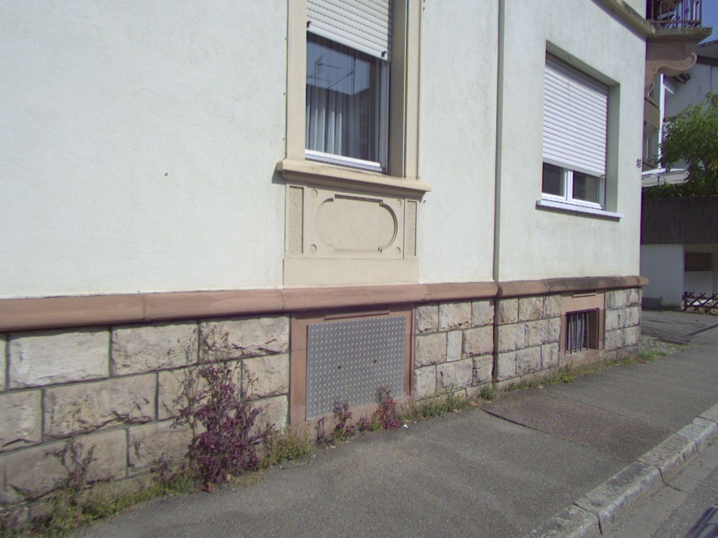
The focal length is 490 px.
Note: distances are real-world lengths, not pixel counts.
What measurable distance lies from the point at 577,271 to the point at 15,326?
5.79 meters

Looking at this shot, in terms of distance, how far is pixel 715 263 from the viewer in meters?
18.3

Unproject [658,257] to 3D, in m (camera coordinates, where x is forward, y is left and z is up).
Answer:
(15.20, -8.99, 0.32)

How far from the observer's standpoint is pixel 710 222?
559 inches

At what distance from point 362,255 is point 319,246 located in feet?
1.38

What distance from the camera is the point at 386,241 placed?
4.00m

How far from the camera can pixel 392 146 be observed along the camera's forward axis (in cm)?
419

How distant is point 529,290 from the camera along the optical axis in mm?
5167

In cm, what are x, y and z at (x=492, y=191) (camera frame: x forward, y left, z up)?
(500, -135, 76)

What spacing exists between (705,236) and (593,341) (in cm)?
1029

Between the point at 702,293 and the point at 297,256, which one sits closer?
the point at 297,256

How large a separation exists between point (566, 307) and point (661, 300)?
1137 cm

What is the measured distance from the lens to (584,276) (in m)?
6.09

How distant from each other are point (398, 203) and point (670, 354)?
6.37 meters

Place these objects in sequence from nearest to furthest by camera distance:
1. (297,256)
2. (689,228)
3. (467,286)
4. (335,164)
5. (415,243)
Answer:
(297,256) < (335,164) < (415,243) < (467,286) < (689,228)

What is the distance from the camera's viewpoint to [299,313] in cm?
334

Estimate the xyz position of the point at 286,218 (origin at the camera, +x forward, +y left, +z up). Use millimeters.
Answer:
(3309, 497, 337)

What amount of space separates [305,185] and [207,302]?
1083 mm

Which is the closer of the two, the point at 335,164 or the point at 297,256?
the point at 297,256

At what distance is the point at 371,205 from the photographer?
3878 millimetres

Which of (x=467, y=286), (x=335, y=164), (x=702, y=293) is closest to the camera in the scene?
(x=335, y=164)

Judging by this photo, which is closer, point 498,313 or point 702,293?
point 498,313

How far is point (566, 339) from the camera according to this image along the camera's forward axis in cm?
588
